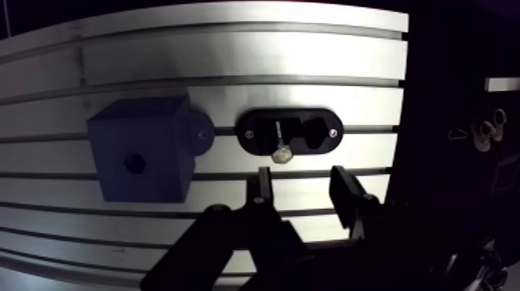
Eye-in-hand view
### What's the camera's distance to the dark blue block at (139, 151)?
21.9cm

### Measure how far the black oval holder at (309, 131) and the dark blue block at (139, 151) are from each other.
14.3cm

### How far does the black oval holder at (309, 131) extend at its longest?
10.3cm

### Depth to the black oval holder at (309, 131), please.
25.6cm

